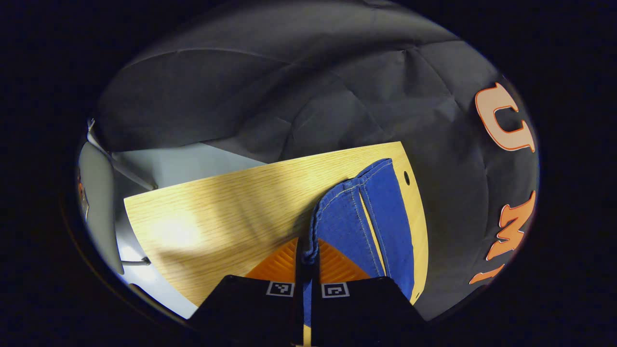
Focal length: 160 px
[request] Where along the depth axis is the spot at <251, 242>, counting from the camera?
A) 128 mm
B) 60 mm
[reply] A
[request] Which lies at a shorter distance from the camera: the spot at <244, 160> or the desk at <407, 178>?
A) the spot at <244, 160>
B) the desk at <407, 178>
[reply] B
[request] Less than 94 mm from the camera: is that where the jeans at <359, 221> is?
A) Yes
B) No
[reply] B
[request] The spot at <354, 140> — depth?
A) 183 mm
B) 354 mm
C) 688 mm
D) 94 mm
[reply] C
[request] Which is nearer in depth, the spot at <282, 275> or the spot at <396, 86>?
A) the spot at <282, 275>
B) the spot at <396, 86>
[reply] A
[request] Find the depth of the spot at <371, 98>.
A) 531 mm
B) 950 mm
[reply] A
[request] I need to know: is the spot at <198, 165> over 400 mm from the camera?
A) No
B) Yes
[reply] B
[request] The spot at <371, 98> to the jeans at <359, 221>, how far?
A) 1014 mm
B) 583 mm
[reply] B
